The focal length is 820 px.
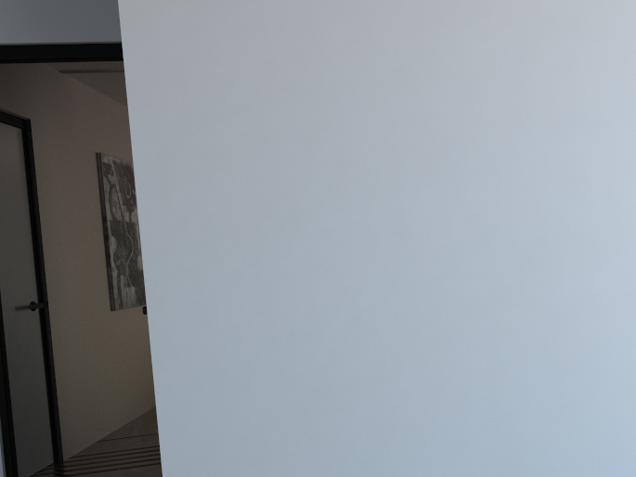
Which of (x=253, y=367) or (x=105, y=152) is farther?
(x=105, y=152)

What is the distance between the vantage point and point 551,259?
214 centimetres

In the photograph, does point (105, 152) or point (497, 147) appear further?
point (105, 152)

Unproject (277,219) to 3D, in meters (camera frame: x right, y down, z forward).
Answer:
(-0.10, -0.05, 2.21)

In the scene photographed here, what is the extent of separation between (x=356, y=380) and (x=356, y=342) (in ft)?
0.33

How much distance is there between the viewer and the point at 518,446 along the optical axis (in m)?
2.13

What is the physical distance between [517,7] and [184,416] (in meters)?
1.40

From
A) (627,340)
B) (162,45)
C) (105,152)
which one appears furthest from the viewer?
(105,152)

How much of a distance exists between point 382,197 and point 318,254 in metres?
0.23

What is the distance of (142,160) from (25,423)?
3.25 m

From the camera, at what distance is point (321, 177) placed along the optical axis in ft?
7.23

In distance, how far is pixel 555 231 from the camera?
2137mm

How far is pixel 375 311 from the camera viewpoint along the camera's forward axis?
2.18 m

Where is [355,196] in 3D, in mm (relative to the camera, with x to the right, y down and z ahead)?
(100, -112, 2196)

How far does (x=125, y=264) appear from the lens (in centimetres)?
670

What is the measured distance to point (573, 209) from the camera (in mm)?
2134

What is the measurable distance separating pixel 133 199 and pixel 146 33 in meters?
4.88

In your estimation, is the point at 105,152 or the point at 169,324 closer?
the point at 169,324

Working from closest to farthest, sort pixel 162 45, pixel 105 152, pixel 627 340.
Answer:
pixel 627 340 < pixel 162 45 < pixel 105 152

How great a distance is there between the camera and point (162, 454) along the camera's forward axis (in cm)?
223

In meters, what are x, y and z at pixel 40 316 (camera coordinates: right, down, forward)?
(-1.65, 0.48, 5.32)

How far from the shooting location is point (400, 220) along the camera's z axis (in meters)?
2.18

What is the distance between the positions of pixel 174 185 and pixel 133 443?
150 inches
